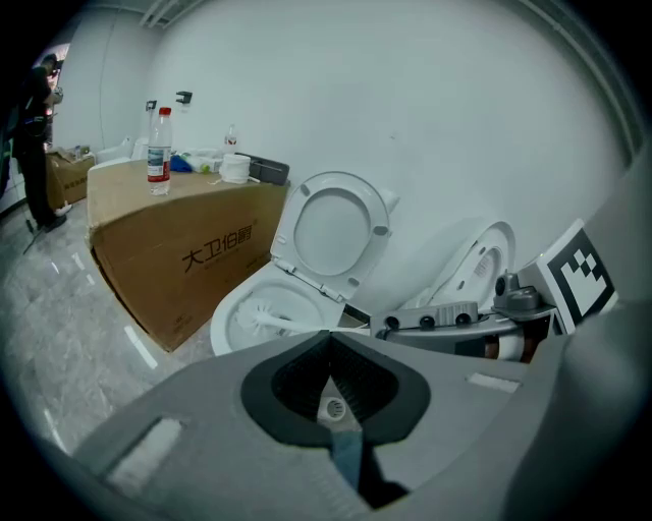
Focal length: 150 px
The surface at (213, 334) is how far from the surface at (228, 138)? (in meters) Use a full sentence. As the crow flies, the surface at (228, 138) to the surface at (213, 334) is 0.934 m.
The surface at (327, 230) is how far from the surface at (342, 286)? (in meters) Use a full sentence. As the crow flies, the surface at (342, 286) to the surface at (327, 230) is 0.204 m.
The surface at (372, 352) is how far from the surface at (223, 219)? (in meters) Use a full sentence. As the crow flies, the surface at (223, 219) to the surface at (372, 352) is 0.601 m.
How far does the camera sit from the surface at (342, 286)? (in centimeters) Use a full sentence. The surface at (342, 286) has a depth from the camera of 54.2 cm.
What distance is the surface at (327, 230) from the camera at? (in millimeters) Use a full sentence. Seen from the camera, the surface at (327, 230) lies at a depth of 501 mm.
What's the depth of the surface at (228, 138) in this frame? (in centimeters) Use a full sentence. The depth of the surface at (228, 138) is 62.5 cm.
